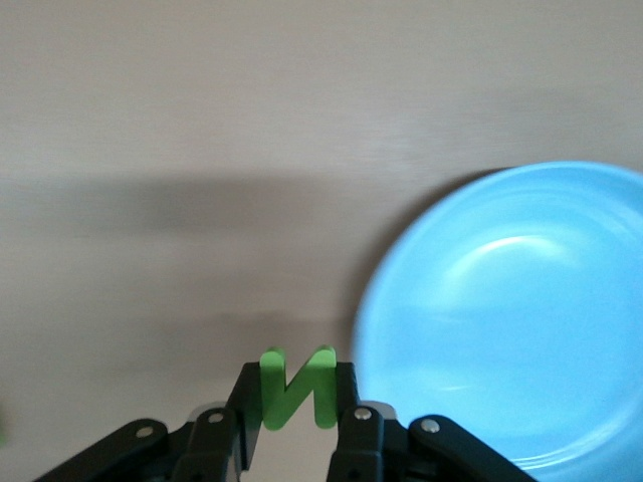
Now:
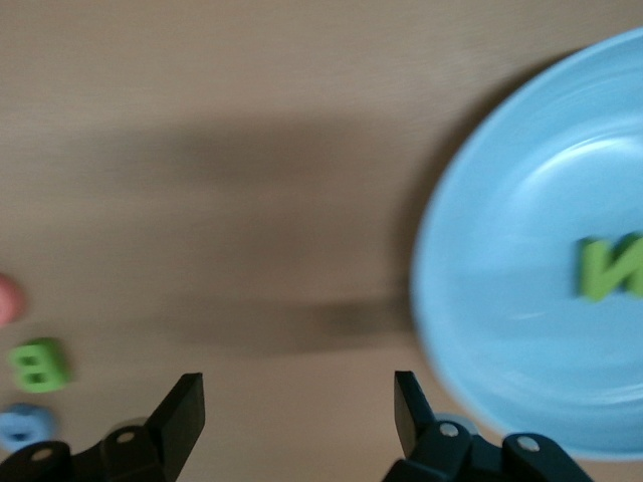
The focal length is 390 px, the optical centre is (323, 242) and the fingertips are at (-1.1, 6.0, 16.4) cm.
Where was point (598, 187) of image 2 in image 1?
[514, 273]
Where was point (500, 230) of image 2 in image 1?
[436, 293]
